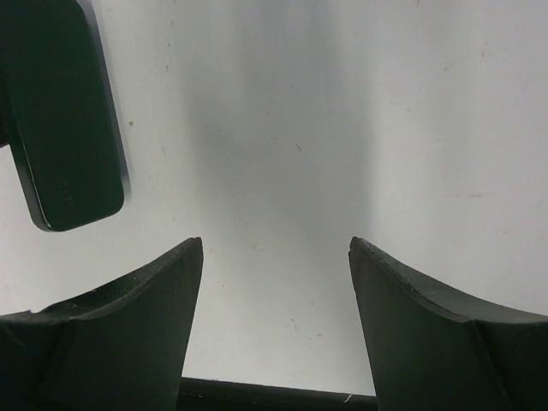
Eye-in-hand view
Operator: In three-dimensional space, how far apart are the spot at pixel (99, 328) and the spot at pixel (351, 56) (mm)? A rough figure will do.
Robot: 211mm
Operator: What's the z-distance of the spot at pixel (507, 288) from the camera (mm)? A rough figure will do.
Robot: 224mm
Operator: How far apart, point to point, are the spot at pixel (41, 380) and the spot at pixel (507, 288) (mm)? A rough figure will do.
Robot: 259mm
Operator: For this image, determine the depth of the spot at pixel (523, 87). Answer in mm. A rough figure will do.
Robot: 194mm
